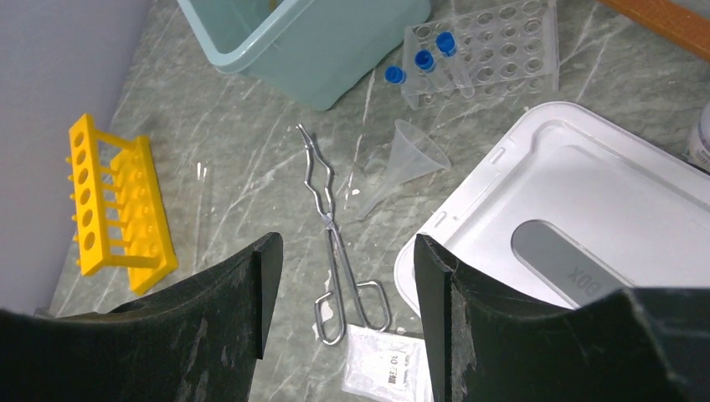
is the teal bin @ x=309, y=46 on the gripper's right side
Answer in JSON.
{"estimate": false}
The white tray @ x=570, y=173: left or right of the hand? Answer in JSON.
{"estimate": "right"}
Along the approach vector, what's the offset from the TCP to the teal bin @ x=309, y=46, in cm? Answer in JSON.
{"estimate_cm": 22.3}
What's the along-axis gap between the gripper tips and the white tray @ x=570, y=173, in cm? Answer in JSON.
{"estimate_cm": 11.4}
